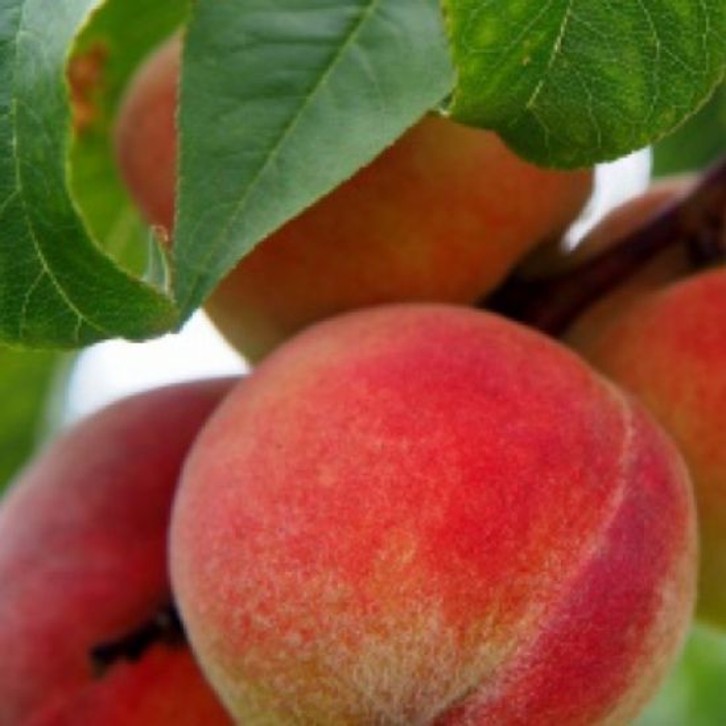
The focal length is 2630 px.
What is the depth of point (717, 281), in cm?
41.2
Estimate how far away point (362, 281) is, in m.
0.413
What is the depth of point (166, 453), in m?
0.425
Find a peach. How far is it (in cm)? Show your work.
Location: (366, 222)
Opposite edges: (140, 206), (560, 230)
Size in the image = √((560 - 140)² + (230 - 206)²) = 421 px
Physical size ≈ 6.6 cm
Depth = focal length × physical size / size in the image = 2630 × 6.6 / 421 = 41.2 cm
